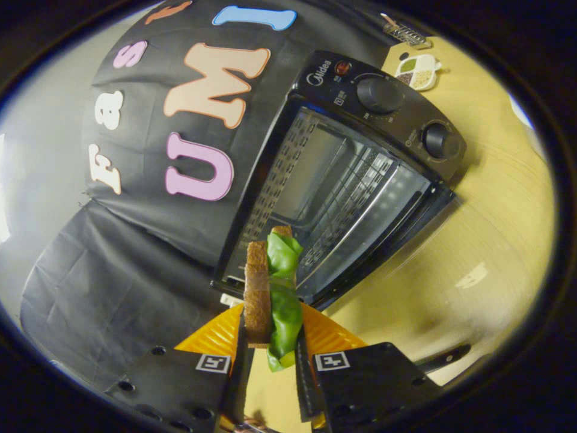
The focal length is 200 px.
Input: Of point (x=282, y=313) and point (x=415, y=155), which is a longer way from the camera?
Output: Point (x=415, y=155).
Input: Calculate the distance from point (x=282, y=313) to point (x=414, y=323). (Unit: inches)
Output: 6.5 inches.
Input: Which lies at a shorter distance from the camera: point (x=322, y=96) or point (x=185, y=351)?
Output: Point (x=185, y=351).
Input: Checking: how far is point (x=280, y=159) from my camera right now? (Unit: inches)
Output: 6.4 inches.
Input: i need the depth for point (x=337, y=100)
(Unit: inches)
Output: 4.8 inches.
Input: Depth to point (x=414, y=323), please. (Unit: inches)
Output: 5.8 inches.
Input: How far are point (x=415, y=155) and point (x=185, y=351) from each other? (Unit: inches)
Output: 8.8 inches.
